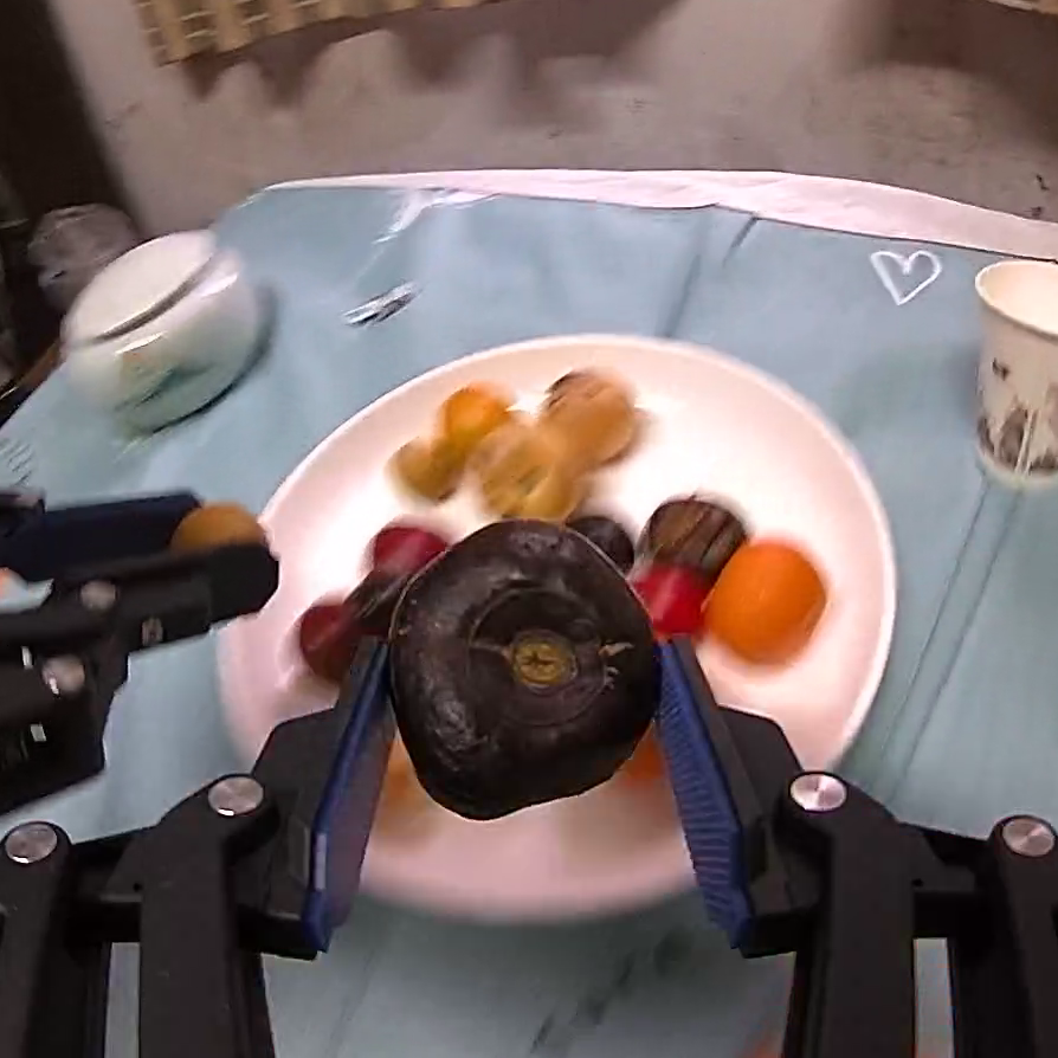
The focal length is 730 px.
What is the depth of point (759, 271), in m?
0.39
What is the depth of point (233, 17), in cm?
86.4
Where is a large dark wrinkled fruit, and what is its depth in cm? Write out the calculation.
Position in the image: (523, 658)
Edges: (480, 530), (560, 798)
Span in pixels = √((560 − 480)² + (798 − 530)²) = 280 px
True span ≈ 4.5 cm
Depth = focal length × true span ÷ span in pixels = 730 × 4.5 ÷ 280 = 11.7 cm
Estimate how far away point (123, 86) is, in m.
1.16
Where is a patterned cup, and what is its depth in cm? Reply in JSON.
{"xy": [1056, 321], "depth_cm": 22.5}
